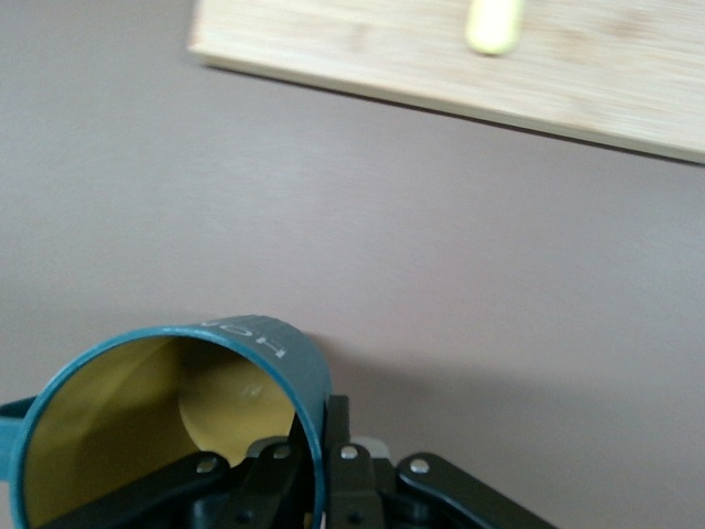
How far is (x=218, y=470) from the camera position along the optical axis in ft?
0.36

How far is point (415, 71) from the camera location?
0.25 m

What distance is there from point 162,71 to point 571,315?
11.80 inches

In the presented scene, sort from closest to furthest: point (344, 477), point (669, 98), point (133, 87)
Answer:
point (344, 477), point (669, 98), point (133, 87)

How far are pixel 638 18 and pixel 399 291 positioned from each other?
21.3cm

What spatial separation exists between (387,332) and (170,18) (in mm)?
244

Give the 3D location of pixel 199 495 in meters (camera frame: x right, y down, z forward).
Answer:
(-0.038, 0.056, 0.103)

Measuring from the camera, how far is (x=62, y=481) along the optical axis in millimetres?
127

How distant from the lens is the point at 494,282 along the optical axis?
261 mm

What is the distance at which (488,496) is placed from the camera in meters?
0.10

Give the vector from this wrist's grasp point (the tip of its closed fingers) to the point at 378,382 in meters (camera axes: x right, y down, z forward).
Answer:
(0.025, 0.012, 0.098)

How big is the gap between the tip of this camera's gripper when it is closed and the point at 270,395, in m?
0.05

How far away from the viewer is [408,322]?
26.2 cm

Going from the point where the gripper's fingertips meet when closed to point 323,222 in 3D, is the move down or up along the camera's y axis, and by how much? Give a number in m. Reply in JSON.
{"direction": "up", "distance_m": 0.087}

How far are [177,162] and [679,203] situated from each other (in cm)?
31.3

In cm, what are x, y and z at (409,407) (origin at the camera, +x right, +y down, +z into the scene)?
(3.3, 8.6, 26.0)

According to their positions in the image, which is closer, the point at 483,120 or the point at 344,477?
the point at 344,477

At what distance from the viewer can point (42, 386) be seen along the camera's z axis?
0.883ft

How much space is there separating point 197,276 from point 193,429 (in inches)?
3.90

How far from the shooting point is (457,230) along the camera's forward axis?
263 millimetres

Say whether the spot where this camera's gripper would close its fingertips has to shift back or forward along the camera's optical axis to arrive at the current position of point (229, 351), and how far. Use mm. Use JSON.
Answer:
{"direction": "forward", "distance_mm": 41}

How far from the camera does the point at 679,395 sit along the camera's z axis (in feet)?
0.84

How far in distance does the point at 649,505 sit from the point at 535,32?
29.1 cm

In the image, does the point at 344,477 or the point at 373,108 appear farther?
the point at 373,108

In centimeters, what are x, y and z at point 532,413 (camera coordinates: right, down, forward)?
(10.8, 9.0, 25.8)

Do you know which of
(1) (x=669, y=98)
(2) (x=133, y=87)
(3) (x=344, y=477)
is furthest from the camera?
(2) (x=133, y=87)

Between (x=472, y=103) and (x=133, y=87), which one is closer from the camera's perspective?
(x=472, y=103)
